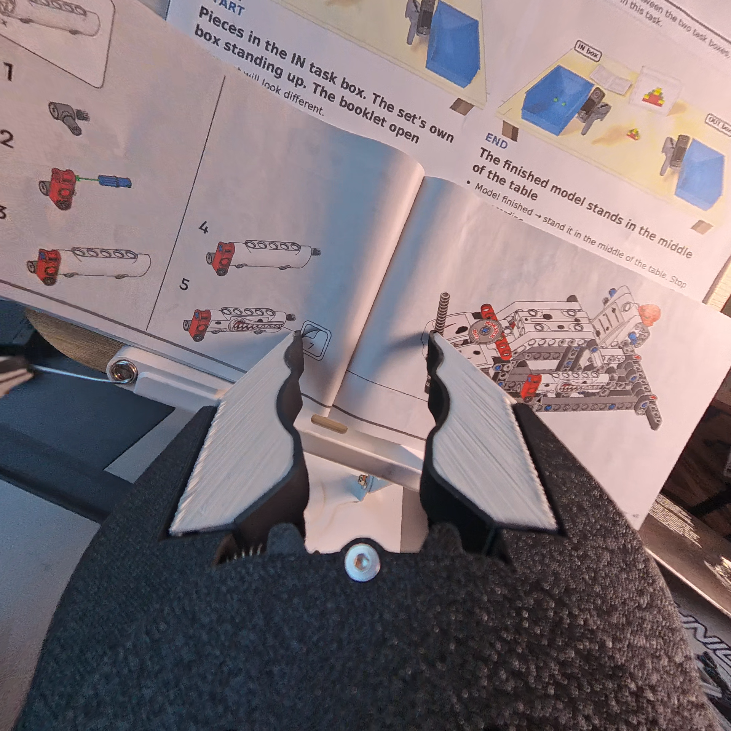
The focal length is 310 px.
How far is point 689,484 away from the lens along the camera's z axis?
1.91m

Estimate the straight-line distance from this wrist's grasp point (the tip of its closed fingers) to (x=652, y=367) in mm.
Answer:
145

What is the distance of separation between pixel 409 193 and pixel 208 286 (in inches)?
4.07

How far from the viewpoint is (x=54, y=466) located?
0.792ft

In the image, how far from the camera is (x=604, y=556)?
56 millimetres

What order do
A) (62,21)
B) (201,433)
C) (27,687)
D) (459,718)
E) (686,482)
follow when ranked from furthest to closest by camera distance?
(686,482) > (27,687) > (62,21) > (201,433) > (459,718)

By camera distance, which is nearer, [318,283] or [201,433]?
[201,433]

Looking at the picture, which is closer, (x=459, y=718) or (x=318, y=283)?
(x=459, y=718)

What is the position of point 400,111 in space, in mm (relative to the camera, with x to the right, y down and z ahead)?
(16, -114, 137)

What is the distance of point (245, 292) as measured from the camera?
0.15 meters

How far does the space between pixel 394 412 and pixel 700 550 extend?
0.859 ft

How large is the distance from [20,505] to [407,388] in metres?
0.29

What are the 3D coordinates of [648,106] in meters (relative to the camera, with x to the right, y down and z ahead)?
(0.129, -0.118, 0.139)

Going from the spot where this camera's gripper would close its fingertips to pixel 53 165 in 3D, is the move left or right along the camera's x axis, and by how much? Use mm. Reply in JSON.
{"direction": "left", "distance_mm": 132}

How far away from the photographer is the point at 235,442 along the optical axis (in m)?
0.08

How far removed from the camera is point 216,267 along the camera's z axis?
0.14 meters

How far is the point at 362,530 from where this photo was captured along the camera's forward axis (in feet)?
0.94

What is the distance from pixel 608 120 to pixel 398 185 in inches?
3.94

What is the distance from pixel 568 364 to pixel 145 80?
22.8 centimetres

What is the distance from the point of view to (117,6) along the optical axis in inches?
4.83

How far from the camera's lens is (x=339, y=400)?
0.510 ft

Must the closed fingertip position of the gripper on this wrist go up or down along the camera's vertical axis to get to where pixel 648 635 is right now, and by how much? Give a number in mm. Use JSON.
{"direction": "down", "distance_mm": 56}

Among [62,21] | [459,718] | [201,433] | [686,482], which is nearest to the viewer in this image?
[459,718]

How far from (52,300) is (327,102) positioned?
0.15 m

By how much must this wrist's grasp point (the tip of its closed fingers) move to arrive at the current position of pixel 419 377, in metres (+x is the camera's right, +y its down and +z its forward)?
(0.027, 0.021, 0.001)

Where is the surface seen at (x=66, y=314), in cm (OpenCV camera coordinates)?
(-13.7, -2.3, 14.1)

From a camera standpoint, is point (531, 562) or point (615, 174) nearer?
point (531, 562)
